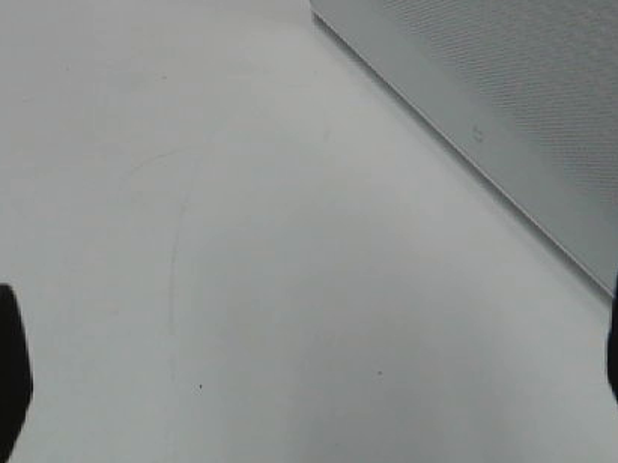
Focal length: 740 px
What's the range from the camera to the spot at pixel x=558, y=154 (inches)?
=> 15.1 inches
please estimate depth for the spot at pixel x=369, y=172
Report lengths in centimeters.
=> 46.5 centimeters
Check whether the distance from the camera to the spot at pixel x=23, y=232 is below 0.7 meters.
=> Yes
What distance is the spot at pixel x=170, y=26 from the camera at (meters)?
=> 0.544 meters
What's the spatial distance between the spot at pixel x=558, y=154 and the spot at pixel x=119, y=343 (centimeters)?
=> 25.1 centimeters
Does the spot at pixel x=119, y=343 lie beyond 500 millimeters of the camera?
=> No
